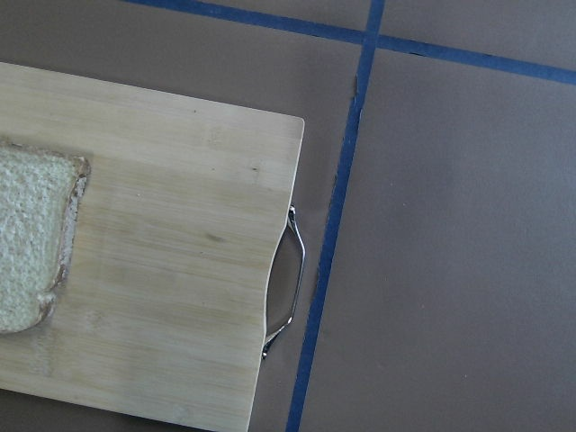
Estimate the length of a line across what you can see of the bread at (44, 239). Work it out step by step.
Real span ≈ 12.5 cm
Endpoints: (44, 318), (45, 150)
Span in the image = √((45 − 44)² + (318 − 150)²) = 168 px
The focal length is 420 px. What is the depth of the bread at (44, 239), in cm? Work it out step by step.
Depth = focal length × real span / span in the image = 420 × 12.5 / 168 = 31.2 cm
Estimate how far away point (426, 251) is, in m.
0.32
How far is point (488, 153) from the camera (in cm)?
31.7
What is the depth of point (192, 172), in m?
0.31
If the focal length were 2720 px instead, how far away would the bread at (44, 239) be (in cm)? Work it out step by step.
Depth = focal length × real span / span in the image = 2720 × 12.5 / 168 = 202.4 cm
